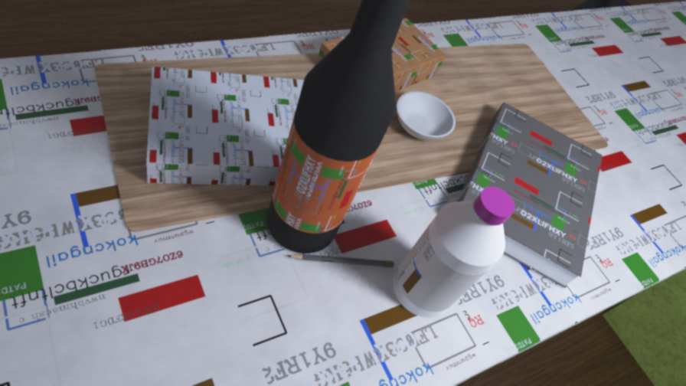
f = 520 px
Could you estimate how far the pencil at <344, 260> is from the camera in cm? A rough figure will do. Return JSON.
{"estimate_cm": 53}
From the camera, how far is pixel <464, 189> in cm? A rough figure will do. Return JSON.
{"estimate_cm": 62}
If I'm looking through this camera, how far away is pixel <115, 345> in cm? A rough figure will do. Return JSON.
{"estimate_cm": 43}
depth of the bottle at <453, 253>
(in cm) A rough figure will do. Return JSON.
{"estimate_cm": 44}
The bowl at <425, 116> and the book at <218, 126>: which is further from the camera? Return JSON.
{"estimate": "bowl"}
Quick one: depth of pixel <485, 165> in cm? A rough figure will do. Return JSON.
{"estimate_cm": 63}
Tell me the distance from the viewpoint to pixel <344, 119>. (in cm) A rough figure will do. Return JSON.
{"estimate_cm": 38}
